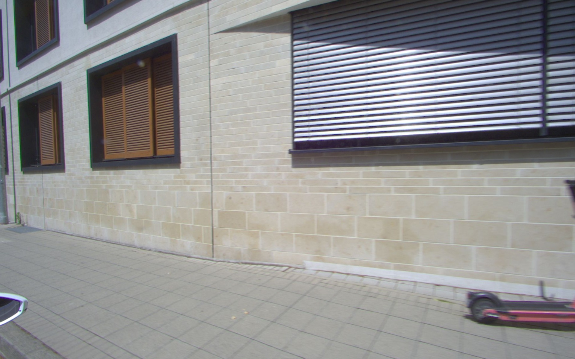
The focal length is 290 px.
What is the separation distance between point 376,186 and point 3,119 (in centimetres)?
1162

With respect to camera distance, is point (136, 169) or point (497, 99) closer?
point (497, 99)

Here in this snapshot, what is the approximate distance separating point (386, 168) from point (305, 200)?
3.66ft

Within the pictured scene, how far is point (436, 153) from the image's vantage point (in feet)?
11.0

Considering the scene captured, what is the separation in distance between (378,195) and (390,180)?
229 mm

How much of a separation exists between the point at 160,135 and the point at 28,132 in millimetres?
6230

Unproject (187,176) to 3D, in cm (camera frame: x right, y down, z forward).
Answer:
(-165, -13, 486)

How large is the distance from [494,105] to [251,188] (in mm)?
3089

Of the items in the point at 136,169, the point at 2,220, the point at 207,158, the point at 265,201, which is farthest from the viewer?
the point at 2,220

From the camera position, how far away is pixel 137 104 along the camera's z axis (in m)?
5.91

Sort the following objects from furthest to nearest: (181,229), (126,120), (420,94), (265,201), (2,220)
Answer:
(2,220) > (126,120) > (181,229) > (265,201) > (420,94)

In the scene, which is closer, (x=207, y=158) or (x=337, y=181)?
(x=337, y=181)

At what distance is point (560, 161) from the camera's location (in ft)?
9.56

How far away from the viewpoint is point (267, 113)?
4.15m

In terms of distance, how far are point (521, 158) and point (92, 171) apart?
7.60 meters

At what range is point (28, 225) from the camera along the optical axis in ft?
27.3

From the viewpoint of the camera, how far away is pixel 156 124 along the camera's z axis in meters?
5.66

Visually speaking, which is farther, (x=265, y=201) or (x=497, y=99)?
(x=265, y=201)

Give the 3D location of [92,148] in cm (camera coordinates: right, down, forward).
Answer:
(-428, -76, 645)

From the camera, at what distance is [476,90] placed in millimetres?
3175

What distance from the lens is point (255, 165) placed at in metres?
4.25

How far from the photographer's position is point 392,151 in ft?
11.6

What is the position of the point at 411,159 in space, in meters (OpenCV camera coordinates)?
(1.45, -0.29, 3.44)
